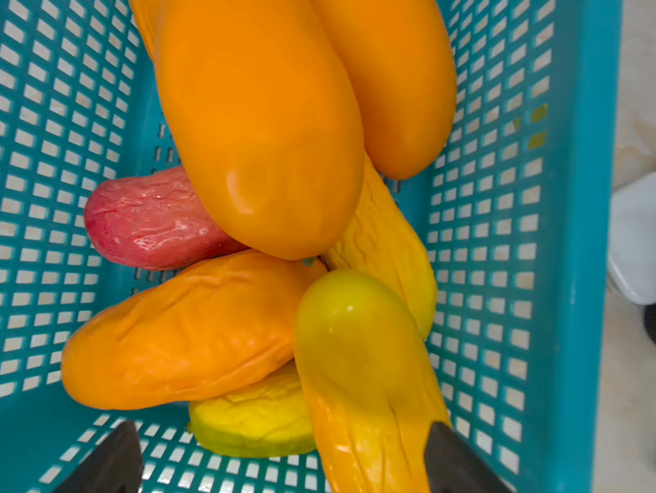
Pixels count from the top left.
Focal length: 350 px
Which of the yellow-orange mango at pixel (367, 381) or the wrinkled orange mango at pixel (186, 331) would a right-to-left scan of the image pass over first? The yellow-orange mango.
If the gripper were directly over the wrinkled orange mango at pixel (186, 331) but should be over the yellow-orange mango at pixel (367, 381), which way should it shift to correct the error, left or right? Right.
